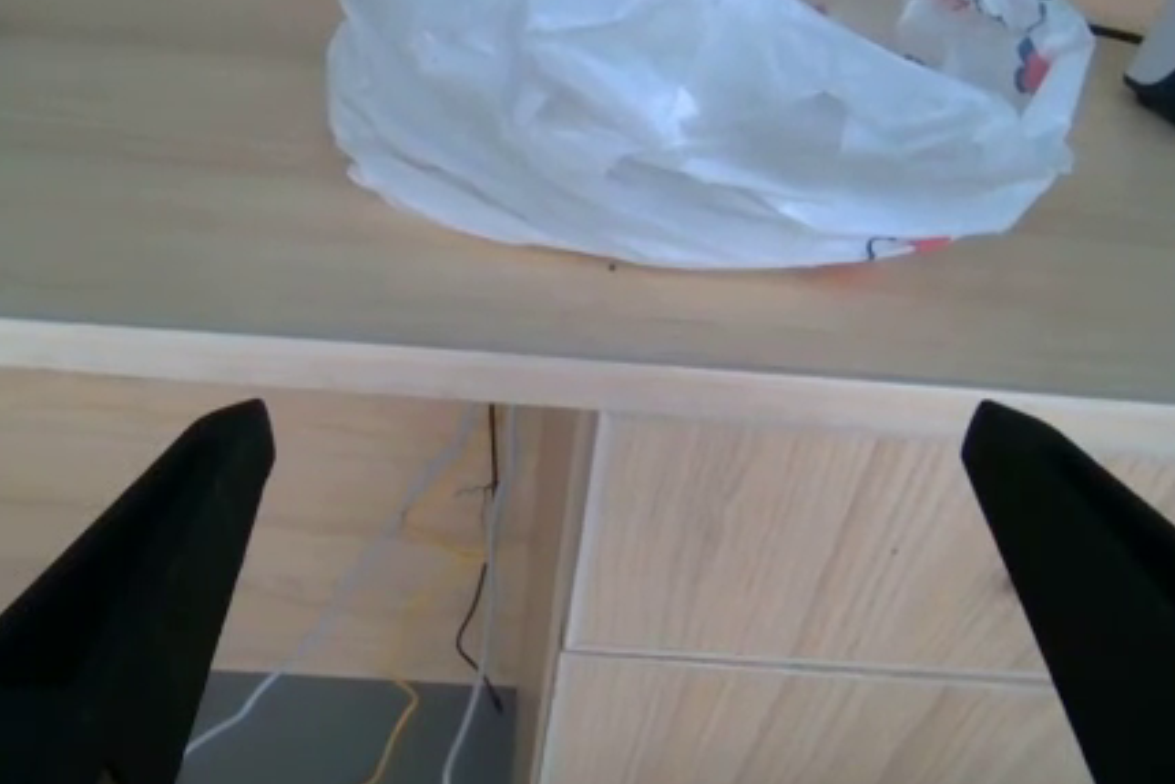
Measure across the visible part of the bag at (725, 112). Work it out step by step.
True size ≈ 26.2 cm
Edges: (332, 112), (1072, 112)
Size in the image = 1072 − 332 = 740 px
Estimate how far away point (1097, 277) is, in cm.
33.0
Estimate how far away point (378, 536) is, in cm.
100.2
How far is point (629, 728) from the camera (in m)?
0.414
